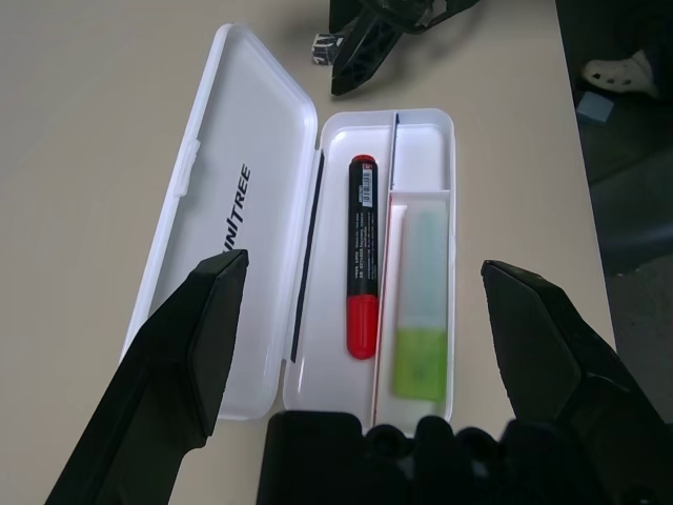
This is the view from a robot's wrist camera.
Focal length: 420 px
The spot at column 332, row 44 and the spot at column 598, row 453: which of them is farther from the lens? spot at column 332, row 44
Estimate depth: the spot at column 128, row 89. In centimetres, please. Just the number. 36.0
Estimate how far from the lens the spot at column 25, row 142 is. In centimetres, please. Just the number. 36.1
